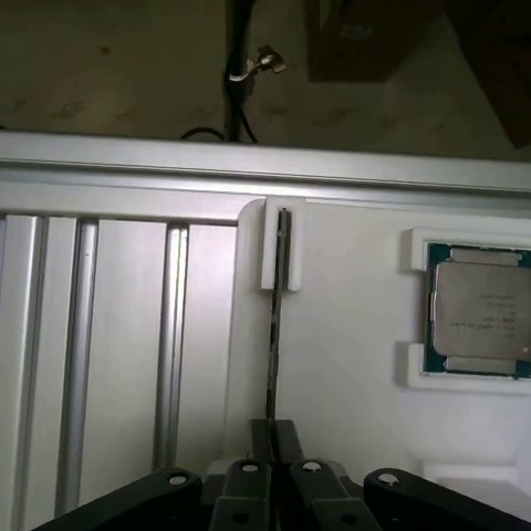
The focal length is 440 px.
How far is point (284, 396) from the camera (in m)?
0.179
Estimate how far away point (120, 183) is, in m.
0.195
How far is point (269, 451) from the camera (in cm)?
12.5
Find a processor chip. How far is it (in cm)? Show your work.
Location: (481, 323)
Opposite edges: (476, 373), (486, 249)
Size in pixels = √((486 - 476)² + (373 - 249)²) = 124 px
Real size ≈ 5.0 cm
Distance from the camera = focal length · real size / size in pixels = 440 · 5.0 / 124 = 17.7 cm
